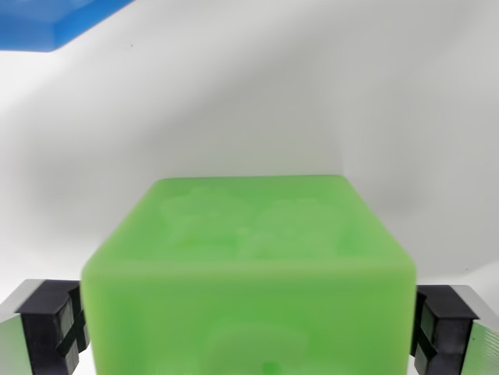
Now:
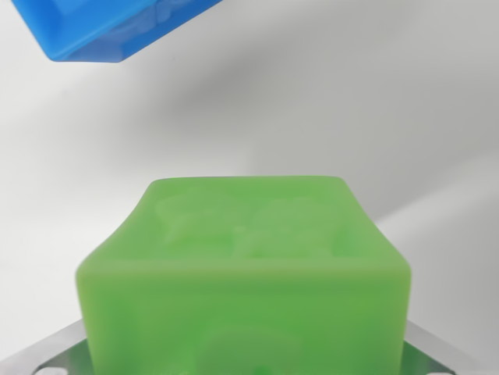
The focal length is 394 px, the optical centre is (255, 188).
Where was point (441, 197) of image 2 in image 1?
out of view
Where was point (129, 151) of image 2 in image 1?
[73, 181]
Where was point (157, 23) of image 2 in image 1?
out of view
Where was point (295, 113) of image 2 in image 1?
[310, 127]
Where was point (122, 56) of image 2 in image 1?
[53, 44]
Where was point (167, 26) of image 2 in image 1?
out of view
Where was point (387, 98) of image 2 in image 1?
[445, 104]
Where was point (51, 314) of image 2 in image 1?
out of view
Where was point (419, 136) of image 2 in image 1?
[487, 159]
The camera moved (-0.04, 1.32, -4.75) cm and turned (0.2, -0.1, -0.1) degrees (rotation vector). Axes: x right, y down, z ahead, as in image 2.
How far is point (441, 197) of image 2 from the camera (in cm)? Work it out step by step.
Match in image 1: out of view, so can't triangulate
Estimated depth ~ 16.4 cm
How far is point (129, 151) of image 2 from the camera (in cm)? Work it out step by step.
Match in image 1: (73, 181)
Lens distortion: small
With the camera's turn undone = (73, 181) rotated by (-0.2, 0.1, 0.1) degrees = (74, 182)
Shift in x = 74 - 129 = -55 px
Pixels from centre = 74 - 255 = -181 px
Depth = (focal length * move right - pixels from centre * move ahead) / shift = (394 * (-0.04) - (-181) * (-4.75)) / (-55) = (-15.76 - 859.75) / (-55) = -875.51 / (-55) = 15.9 cm
